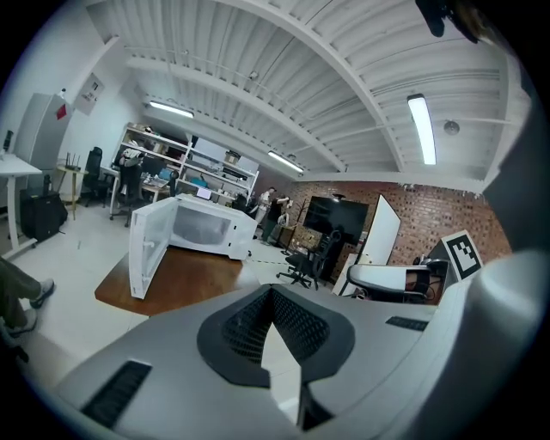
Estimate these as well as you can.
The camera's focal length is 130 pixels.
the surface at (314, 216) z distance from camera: 268 cm.
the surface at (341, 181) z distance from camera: 316 cm.
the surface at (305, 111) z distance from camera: 184 cm.
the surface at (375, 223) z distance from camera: 129 cm.
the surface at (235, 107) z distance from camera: 222 cm.
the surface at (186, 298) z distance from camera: 32 cm.
